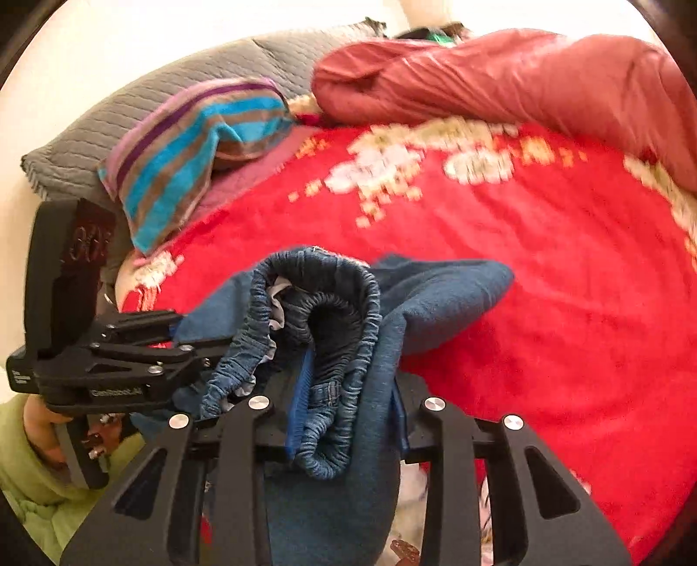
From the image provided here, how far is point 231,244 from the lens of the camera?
39.3 cm

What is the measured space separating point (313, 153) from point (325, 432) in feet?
2.091

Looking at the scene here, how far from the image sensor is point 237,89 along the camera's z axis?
1.865ft

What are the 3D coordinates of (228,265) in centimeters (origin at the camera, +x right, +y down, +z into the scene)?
(-16.1, -3.0, 34.4)

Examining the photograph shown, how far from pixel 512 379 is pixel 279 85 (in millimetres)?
1280

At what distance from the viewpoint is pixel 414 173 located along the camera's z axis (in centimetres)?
34.9

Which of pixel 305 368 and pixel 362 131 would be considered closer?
pixel 305 368

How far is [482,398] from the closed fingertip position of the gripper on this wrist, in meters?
0.082

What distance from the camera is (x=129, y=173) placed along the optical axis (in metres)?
0.469

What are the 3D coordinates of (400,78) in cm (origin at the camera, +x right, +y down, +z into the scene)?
(13.7, -51.9, 50.6)

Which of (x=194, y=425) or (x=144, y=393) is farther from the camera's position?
(x=144, y=393)

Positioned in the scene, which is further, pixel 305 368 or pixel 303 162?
pixel 303 162

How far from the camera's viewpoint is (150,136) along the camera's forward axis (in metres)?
0.473

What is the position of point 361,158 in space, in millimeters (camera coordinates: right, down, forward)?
(31, -243, 463)

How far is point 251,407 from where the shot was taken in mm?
73

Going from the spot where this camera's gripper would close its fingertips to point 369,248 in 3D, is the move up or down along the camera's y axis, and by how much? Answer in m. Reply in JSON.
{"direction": "up", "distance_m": 0.074}

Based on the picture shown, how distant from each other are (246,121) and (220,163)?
13.4cm

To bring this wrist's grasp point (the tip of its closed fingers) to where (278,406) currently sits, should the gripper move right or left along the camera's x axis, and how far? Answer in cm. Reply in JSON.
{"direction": "left", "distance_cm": 2.2}

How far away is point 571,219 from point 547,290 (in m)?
0.119

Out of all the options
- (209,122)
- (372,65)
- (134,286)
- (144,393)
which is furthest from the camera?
(372,65)

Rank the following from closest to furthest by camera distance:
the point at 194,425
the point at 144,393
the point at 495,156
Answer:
the point at 194,425 < the point at 144,393 < the point at 495,156

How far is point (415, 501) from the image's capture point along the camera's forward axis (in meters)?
0.099

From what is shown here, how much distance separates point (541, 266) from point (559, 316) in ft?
0.178

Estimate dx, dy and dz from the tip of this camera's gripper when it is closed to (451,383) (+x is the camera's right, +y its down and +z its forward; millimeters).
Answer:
(62, 21, 15)

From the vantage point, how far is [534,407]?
0.111 m

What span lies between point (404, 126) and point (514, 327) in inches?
21.44

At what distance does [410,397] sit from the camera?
0.081 metres
